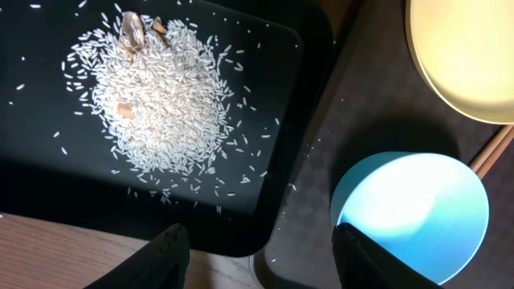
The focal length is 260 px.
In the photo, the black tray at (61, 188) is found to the left of the gripper.
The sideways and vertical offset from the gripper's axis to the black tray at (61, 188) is 0.162 m left and 0.053 m down.
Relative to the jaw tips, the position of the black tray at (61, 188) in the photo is higher.
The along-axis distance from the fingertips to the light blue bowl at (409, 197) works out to 0.124 m.
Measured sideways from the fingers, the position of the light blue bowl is 0.140 m right.
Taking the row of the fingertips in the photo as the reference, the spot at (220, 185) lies above it.
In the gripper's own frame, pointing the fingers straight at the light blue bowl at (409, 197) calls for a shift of 0.140 m right and 0.076 m down.
